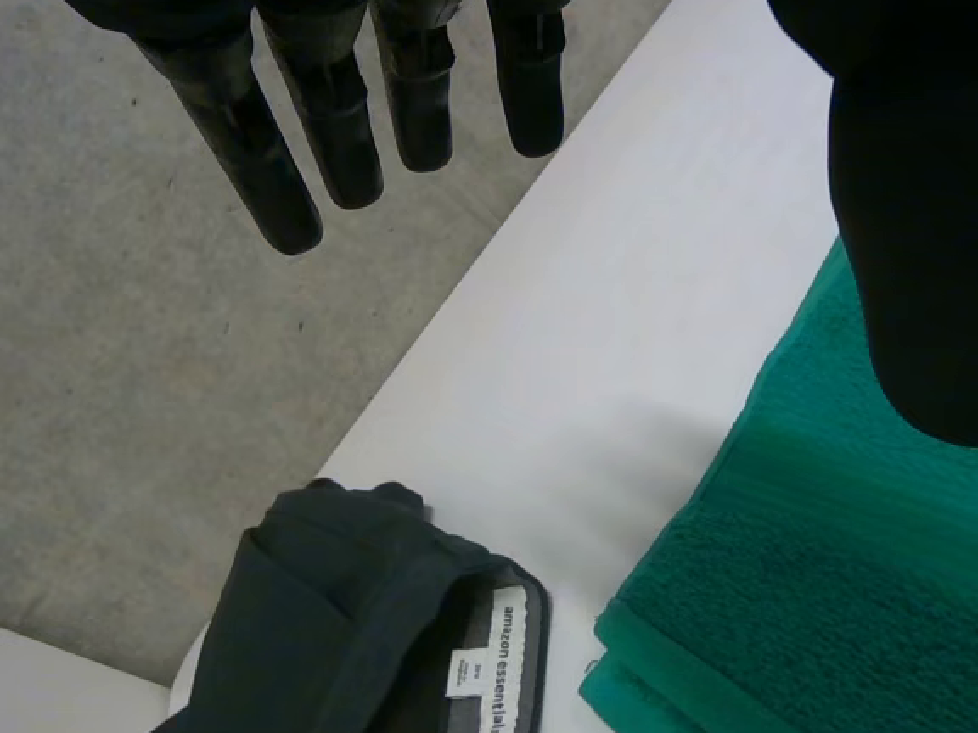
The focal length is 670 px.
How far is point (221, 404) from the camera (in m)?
0.626
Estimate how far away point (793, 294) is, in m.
0.303
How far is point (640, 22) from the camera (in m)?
0.752
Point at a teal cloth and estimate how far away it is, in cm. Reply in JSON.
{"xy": [858, 611], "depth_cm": 19.7}
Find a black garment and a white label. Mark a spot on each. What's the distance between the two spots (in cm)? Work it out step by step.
Black garment: at (348, 599), depth ≈ 32.3 cm
White label: at (469, 676), depth ≈ 28.0 cm
Gap across the image ≈ 6.6 cm
Depth gap = 32.3 - 28.0 = 4.3 cm
Straight-line distance = √(gap across the image² + depth gap²) = √(6.6² + 4.3²) = 7.9 cm
